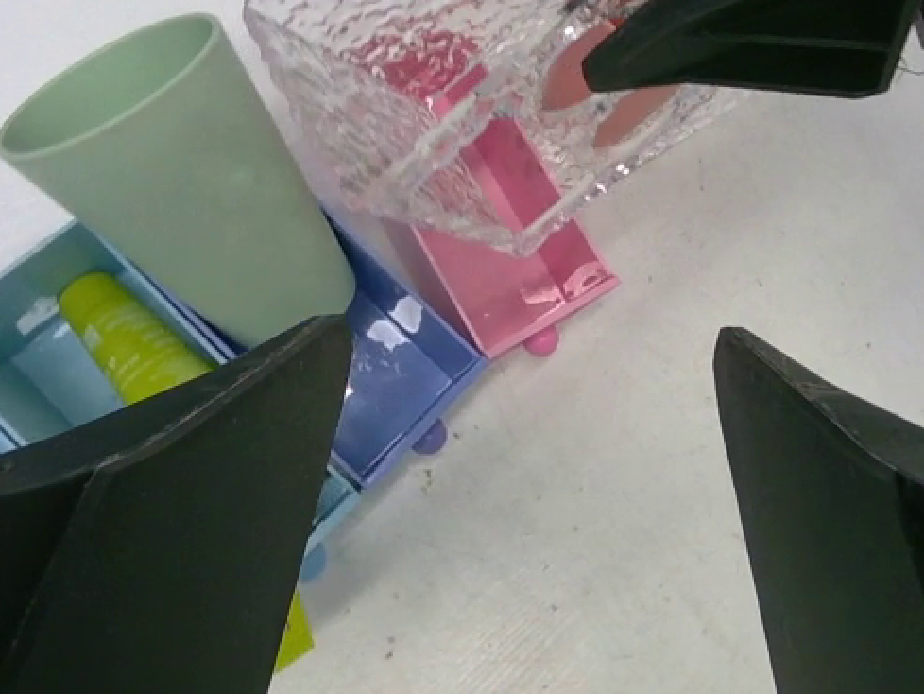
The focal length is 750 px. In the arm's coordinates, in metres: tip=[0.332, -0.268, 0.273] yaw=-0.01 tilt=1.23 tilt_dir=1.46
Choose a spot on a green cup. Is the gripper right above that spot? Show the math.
Green cup: pixel (152, 140)
Going straight down, the gripper lands at: (434, 432)
Offset right in the image ≈ -0.107 m
Offset up in the image ≈ 0.080 m
Image right, in the arm's axes = (cos(yaw), sin(yaw)) = (cos(-0.01), sin(-0.01)) = (1.000, -0.010)
Image up, in the arm's axes = (-sin(yaw), cos(yaw)) = (0.010, 1.000)
Move = offset right · image right + offset up · image up = -0.107 · (1.000, -0.010) + 0.080 · (0.010, 1.000) = (-0.106, 0.081) m
Target = tip + move = (0.332, -0.268) + (-0.106, 0.081) = (0.226, -0.187) m
Length of the move = √((-0.106)² + 0.081²) = 0.133 m
Lined up (within 0.02 m)? 0.133 ≥ 0.02, so no
